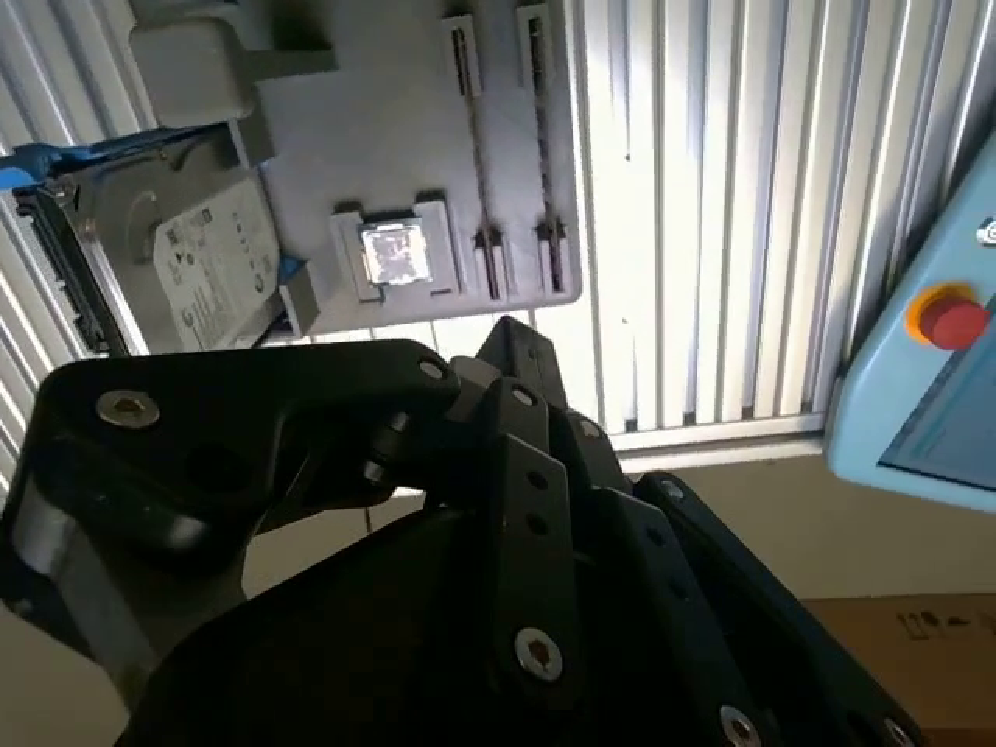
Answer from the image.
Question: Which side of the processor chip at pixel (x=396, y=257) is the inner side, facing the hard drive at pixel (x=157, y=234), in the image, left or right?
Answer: Left

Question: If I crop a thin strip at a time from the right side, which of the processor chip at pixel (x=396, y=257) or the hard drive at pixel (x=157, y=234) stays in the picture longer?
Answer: The hard drive

